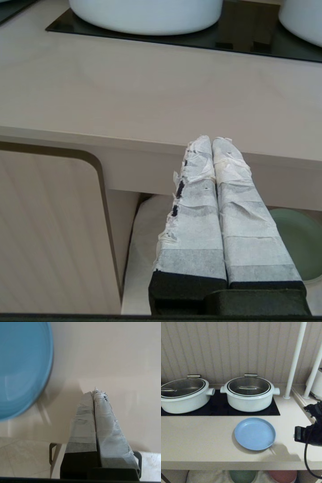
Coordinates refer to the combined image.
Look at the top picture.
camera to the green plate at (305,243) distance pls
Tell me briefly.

I'd say 71.3cm.

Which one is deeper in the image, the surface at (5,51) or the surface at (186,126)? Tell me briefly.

Farther: the surface at (5,51)

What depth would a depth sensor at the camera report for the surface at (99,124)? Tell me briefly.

Depth: 34.3cm.

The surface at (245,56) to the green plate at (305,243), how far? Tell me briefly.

Roughly 49.7cm.

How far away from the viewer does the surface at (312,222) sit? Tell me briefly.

I'd say 73.8cm.

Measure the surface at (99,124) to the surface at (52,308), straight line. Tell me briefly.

I'd say 53.6cm.

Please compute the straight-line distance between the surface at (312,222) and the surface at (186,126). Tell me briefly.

About 57.7cm, straight-line.

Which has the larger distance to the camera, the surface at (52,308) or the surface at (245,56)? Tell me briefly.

The surface at (52,308) is the more distant one.

